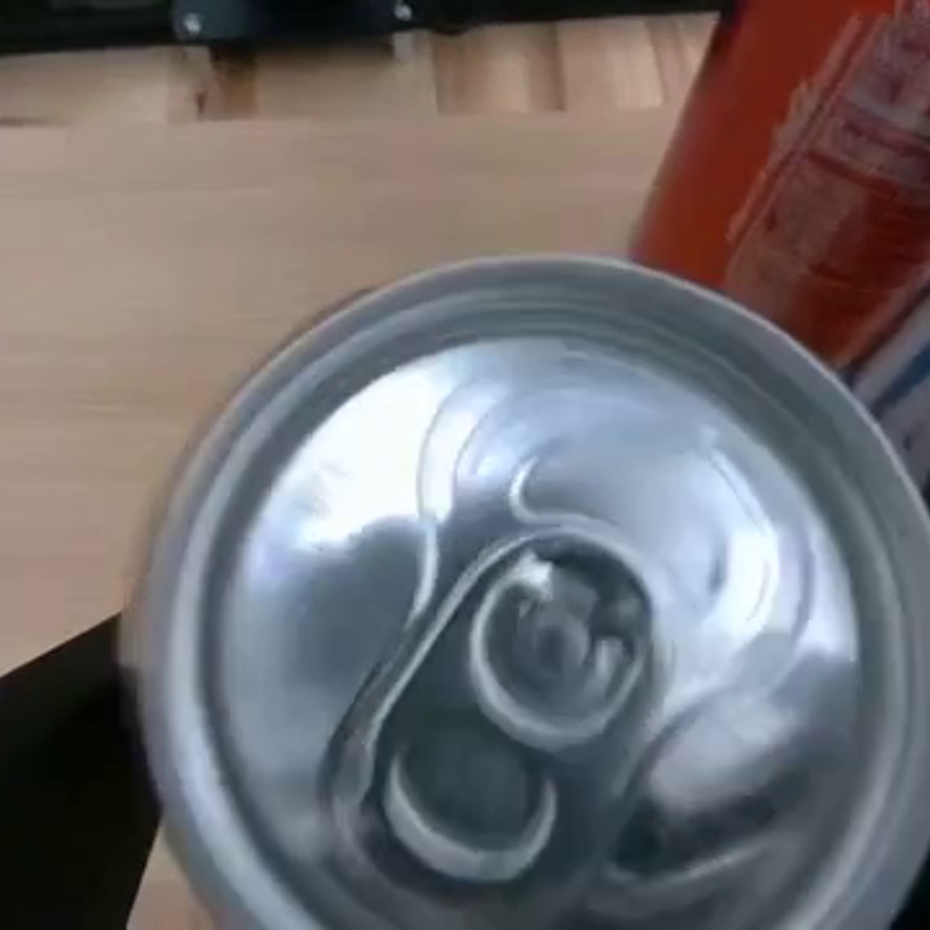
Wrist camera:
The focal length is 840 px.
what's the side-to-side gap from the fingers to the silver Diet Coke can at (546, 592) Looks like 0.002 m to the right.
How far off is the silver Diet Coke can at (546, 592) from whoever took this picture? The depth is 0.065 m.
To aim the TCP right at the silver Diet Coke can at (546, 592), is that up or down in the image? Needs to go up.
